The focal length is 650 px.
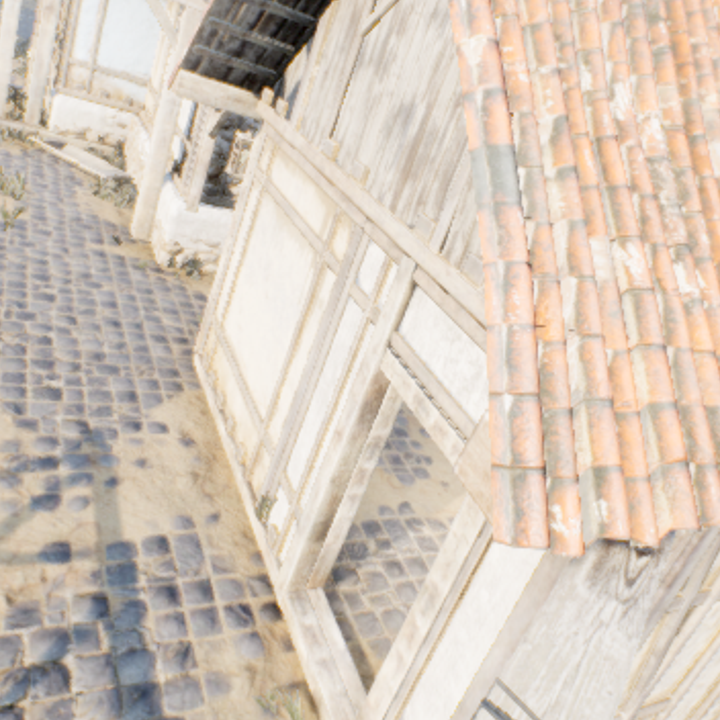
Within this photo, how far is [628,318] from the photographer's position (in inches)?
96.1

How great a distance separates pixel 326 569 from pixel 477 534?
2.24 meters

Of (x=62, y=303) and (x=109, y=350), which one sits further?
(x=62, y=303)

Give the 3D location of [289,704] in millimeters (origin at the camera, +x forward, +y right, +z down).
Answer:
(4518, -437, 2219)

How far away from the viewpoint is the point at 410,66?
4183 millimetres

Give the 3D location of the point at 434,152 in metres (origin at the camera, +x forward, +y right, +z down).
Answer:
(3.83, 0.46, -1.26)

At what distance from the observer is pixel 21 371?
22.2 ft

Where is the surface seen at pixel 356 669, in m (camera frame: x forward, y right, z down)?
(4.86, 0.00, 2.17)

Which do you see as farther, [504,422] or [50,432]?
[50,432]

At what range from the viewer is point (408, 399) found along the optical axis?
13.3 feet

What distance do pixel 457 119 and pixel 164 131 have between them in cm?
728

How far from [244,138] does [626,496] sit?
7068mm

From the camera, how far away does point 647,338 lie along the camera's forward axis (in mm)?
2409

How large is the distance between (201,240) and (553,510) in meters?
8.81

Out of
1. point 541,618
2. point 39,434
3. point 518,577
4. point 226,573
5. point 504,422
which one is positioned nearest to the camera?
point 541,618

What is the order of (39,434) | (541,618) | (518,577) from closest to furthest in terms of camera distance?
(541,618) < (518,577) < (39,434)

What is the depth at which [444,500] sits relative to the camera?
23.6 feet

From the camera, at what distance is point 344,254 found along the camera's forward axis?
4.91m

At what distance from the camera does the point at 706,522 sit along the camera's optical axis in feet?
7.72

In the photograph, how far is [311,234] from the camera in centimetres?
545

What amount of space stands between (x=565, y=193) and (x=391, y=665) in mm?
2906

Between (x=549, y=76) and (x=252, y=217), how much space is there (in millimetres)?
4637

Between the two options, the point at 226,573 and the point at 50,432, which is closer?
the point at 226,573
